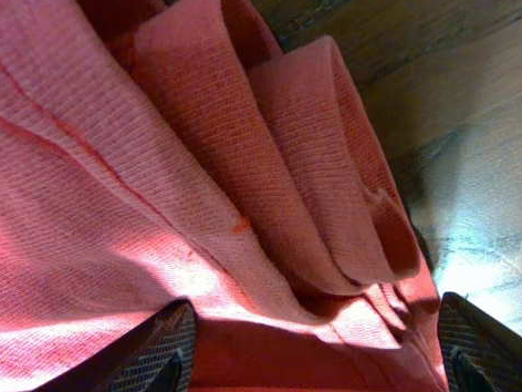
Operator: Does the fabric near column 176, row 176 appear on the right-hand side relative to the gripper? Reply YES or NO.
Robot: NO
